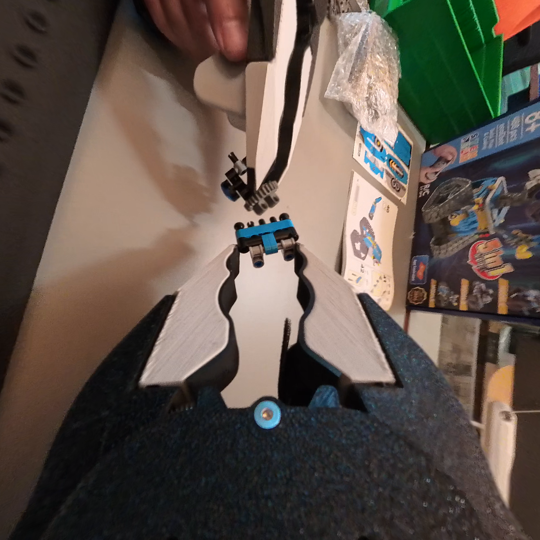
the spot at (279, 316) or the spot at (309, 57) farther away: The spot at (279, 316).
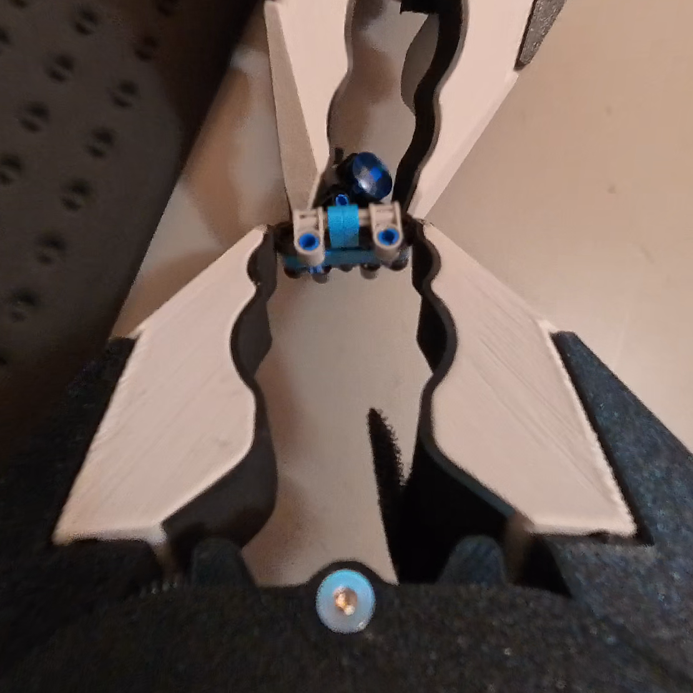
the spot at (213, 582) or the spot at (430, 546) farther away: The spot at (430, 546).
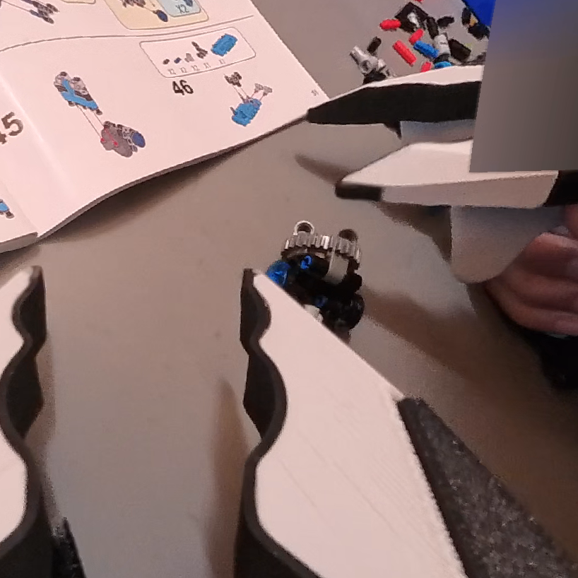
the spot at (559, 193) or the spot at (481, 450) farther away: The spot at (481, 450).
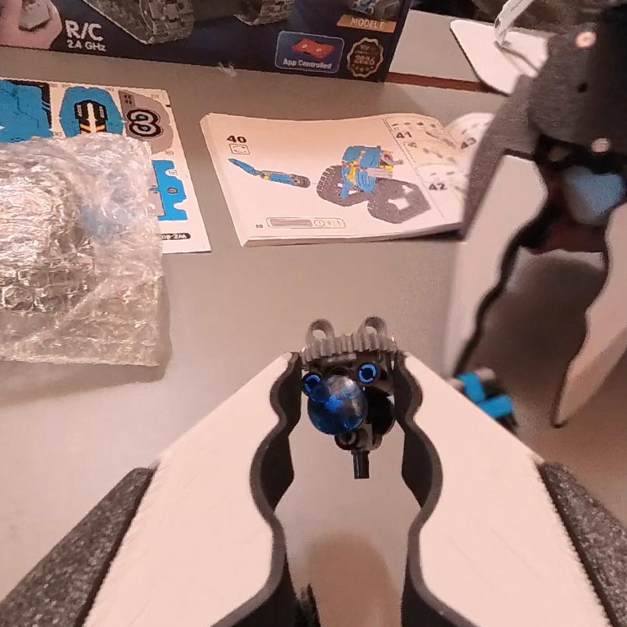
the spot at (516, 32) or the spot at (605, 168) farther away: The spot at (516, 32).
